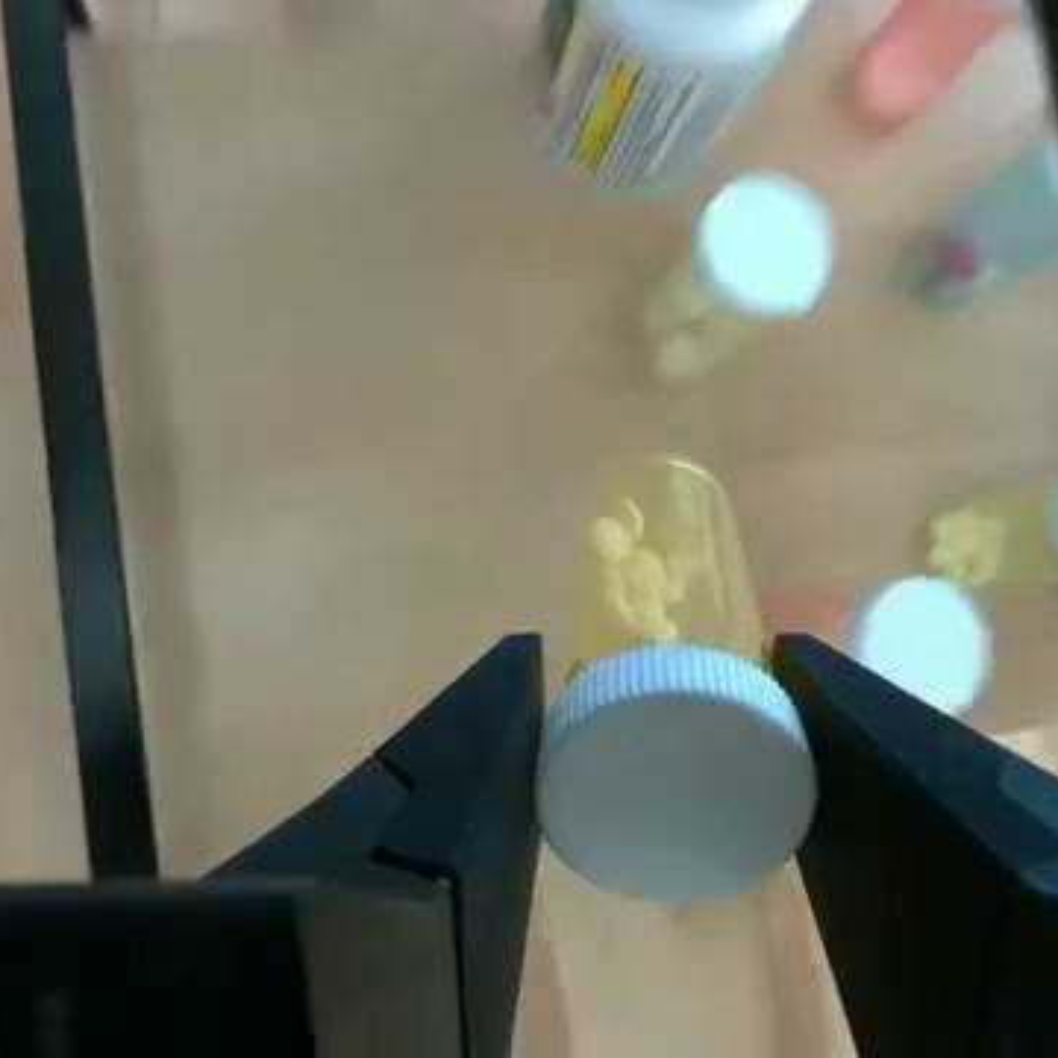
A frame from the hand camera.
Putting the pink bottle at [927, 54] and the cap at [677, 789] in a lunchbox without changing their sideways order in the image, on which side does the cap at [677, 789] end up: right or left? Left
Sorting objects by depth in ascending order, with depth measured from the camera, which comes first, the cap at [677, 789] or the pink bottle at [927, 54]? The cap
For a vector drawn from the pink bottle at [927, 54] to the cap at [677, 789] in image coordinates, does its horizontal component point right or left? Left
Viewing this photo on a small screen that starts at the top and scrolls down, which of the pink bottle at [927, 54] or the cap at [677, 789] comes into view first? The pink bottle
